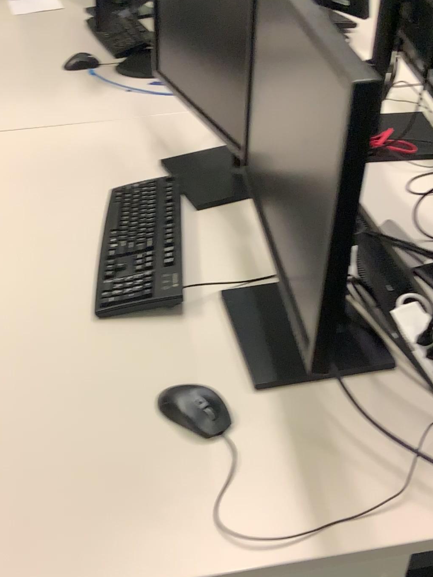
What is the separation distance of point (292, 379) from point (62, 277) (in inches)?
22.6

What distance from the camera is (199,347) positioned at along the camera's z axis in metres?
1.11

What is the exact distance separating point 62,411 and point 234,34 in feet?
2.32

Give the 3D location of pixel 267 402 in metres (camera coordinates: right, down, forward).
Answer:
(0.07, 0.17, 0.99)

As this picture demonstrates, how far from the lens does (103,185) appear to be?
1.60 m

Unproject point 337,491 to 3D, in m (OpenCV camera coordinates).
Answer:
(0.16, 0.26, 0.87)

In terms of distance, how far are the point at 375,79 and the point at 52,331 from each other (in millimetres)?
724

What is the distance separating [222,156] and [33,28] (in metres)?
1.53

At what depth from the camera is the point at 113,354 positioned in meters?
1.10

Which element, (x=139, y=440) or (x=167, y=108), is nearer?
(x=139, y=440)

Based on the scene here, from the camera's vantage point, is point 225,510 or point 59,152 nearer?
point 225,510

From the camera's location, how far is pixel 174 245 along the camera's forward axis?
1.29 meters

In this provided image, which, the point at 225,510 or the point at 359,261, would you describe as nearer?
the point at 225,510

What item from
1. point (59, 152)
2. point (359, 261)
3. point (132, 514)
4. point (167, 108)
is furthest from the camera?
point (167, 108)

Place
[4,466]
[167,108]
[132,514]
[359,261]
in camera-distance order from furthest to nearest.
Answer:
[167,108]
[359,261]
[4,466]
[132,514]

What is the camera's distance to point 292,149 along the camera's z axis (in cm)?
77

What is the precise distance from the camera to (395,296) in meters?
1.19

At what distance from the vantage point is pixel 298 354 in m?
0.85

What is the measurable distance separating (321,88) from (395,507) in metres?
0.51

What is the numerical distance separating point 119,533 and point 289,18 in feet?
2.18

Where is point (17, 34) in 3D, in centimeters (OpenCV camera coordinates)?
(-78, -100, 268)

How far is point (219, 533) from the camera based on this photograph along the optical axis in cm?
82

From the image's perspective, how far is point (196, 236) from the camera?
54.6 inches
